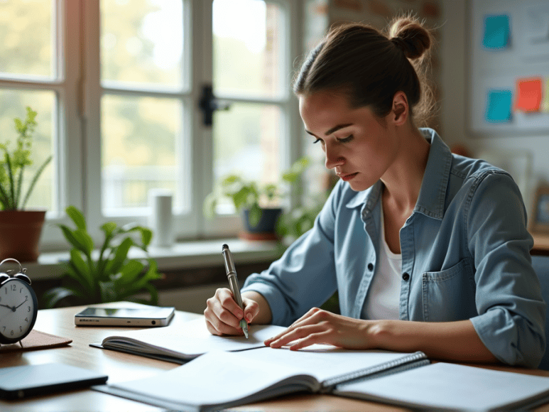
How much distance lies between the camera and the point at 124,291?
2.29 metres

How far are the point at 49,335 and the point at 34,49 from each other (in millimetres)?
1535

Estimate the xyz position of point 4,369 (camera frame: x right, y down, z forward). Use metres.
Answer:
(-0.43, 0.26, 1.08)

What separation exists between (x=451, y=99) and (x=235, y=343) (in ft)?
8.37

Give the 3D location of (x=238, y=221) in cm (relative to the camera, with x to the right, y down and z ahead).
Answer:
(-17, 8, 315)

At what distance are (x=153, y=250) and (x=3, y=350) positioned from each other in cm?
142

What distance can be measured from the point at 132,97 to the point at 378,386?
2.16m

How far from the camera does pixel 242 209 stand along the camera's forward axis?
297cm

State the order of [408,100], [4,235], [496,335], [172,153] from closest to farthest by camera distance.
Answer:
[496,335], [408,100], [4,235], [172,153]

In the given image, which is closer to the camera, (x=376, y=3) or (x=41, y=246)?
(x=41, y=246)

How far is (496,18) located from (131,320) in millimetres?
2519

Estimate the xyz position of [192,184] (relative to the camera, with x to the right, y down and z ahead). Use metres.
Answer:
(-0.36, -0.10, 2.97)

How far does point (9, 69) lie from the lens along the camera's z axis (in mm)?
2509

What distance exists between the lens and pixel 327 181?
3.10 metres

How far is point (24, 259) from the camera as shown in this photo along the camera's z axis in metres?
2.29

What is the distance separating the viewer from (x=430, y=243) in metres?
1.42

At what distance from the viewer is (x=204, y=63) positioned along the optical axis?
2.97 meters

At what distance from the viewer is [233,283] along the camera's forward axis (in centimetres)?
138

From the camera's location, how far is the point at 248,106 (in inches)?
126

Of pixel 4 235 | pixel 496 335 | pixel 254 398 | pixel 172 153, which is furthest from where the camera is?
pixel 172 153

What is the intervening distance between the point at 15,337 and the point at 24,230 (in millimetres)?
1091

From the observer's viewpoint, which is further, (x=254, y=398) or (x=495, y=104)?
(x=495, y=104)

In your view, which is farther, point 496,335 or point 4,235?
point 4,235
